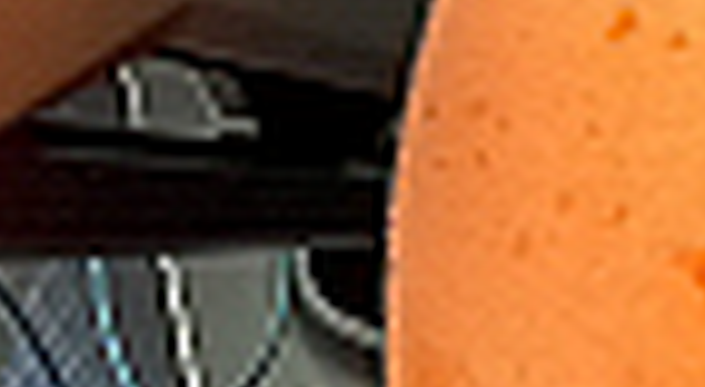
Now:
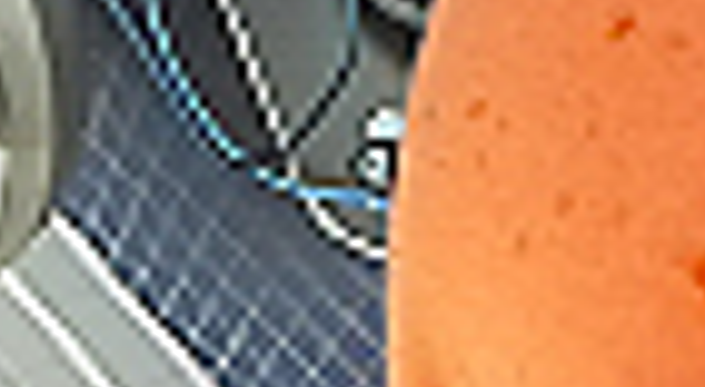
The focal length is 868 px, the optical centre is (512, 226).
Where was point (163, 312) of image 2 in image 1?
out of view
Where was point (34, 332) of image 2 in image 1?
out of view
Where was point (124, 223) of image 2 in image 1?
out of view
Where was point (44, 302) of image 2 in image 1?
out of view
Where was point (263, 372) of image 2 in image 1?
out of view
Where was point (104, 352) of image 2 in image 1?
out of view
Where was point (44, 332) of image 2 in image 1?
out of view
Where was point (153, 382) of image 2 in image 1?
out of view
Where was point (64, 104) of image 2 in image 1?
out of view
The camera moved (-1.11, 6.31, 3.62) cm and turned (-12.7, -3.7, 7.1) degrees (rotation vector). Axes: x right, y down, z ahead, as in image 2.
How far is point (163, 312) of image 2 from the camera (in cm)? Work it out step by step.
Same point in image 1: out of view, so can't triangulate
Depth ≈ 107.2 cm
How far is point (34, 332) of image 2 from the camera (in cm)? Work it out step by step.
Same point in image 1: out of view, so can't triangulate
Depth ≈ 102.4 cm
